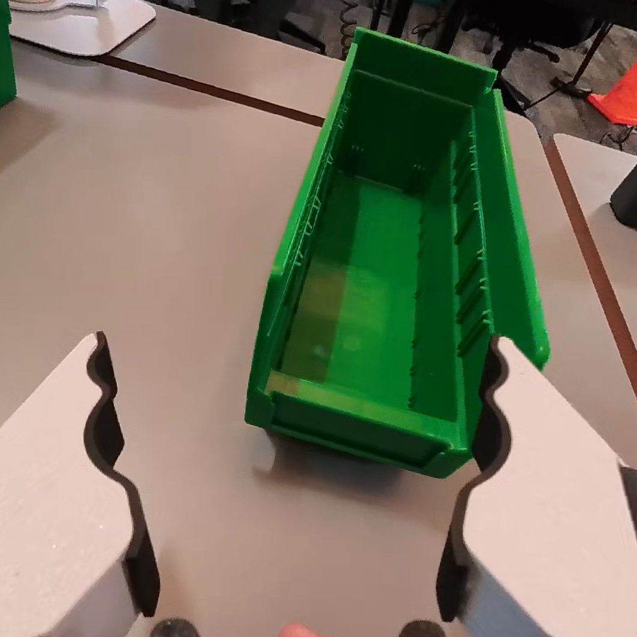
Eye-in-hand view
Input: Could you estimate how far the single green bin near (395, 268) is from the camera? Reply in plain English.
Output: The estimated depth of the single green bin near (395, 268) from the camera is 35.9cm.
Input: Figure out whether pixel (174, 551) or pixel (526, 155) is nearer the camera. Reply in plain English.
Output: The nearer to the camera, of pixel (526, 155) and pixel (174, 551), is pixel (174, 551).
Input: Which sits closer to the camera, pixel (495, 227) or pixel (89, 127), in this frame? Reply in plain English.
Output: The nearer to the camera, of pixel (495, 227) and pixel (89, 127), is pixel (495, 227).
